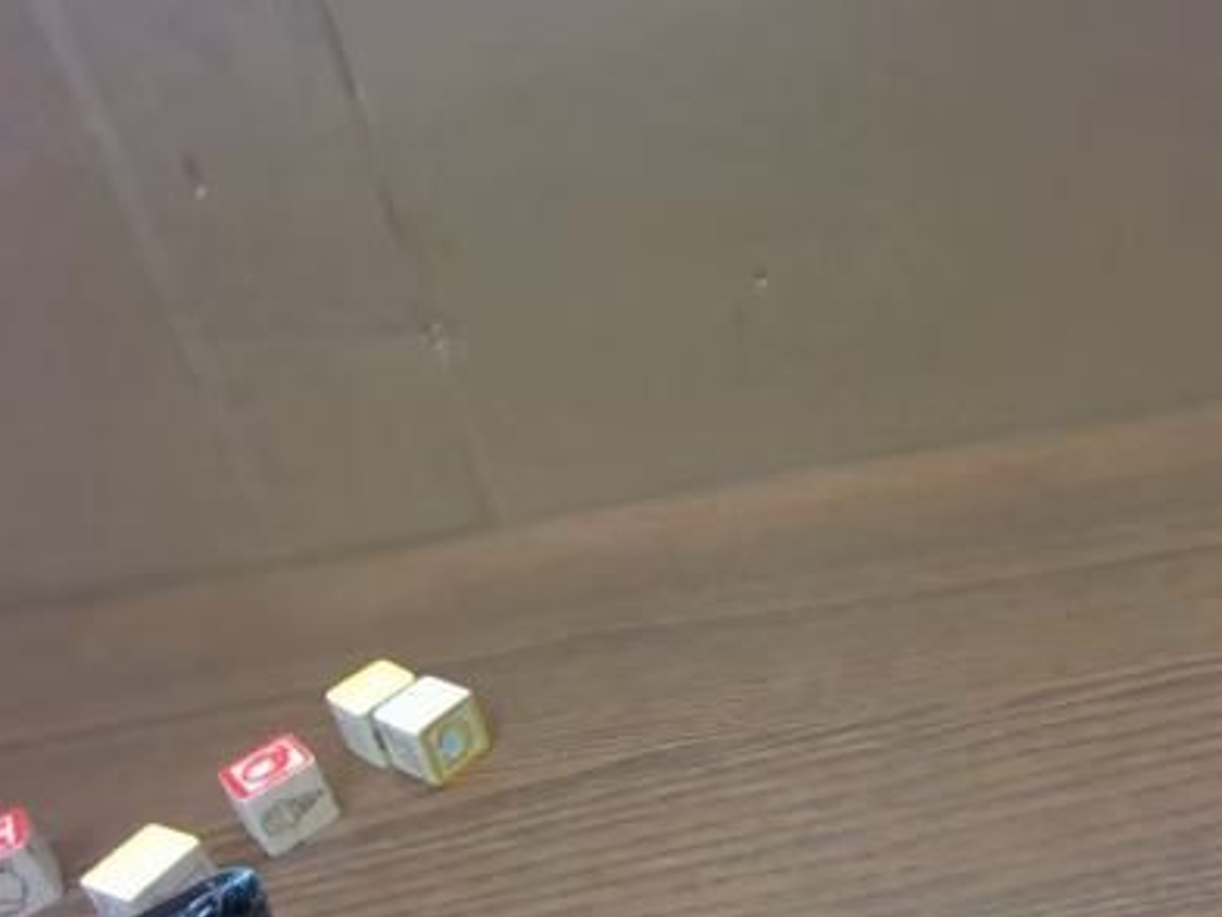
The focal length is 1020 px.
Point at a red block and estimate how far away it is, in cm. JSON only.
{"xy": [275, 775], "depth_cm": 39.1}
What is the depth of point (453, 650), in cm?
51.3
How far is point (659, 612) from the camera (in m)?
0.507
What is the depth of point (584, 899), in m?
0.346
